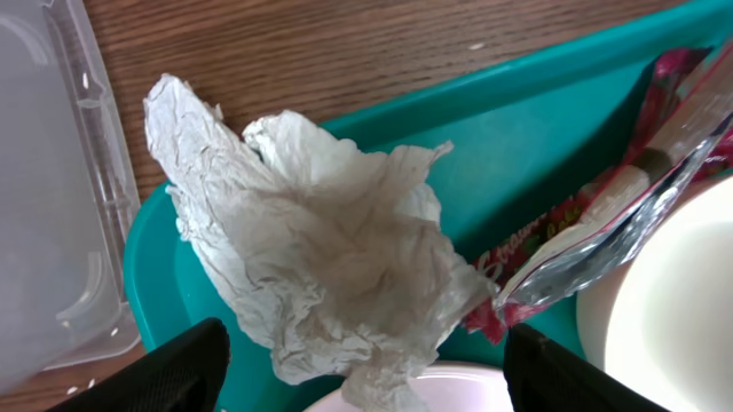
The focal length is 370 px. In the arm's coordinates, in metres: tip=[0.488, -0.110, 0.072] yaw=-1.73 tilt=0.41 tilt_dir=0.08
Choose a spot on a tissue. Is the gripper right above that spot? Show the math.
Tissue: at (345, 282)
Spot straight below the gripper: (374, 298)
Gap right in the image ≈ -0.011 m
Gap up in the image ≈ 0.004 m
Image right, in the arm's axes = (cos(yaw), sin(yaw)) = (cos(-1.73), sin(-1.73)) = (-0.159, -0.987)
Image up, in the arm's axes = (-sin(yaw), cos(yaw)) = (0.987, -0.159)
Move = gap right × image right + gap up × image up = -0.011 × (-0.159, -0.987) + 0.004 × (0.987, -0.159) = (0.006, 0.010) m
Target = tip + move = (0.488, -0.110) + (0.006, 0.010) = (0.494, -0.100) m
Distance to move = √(0.006² + 0.010²) = 0.012 m
Lined up (within 0.02 m)? 0.012 < 0.02, so yes
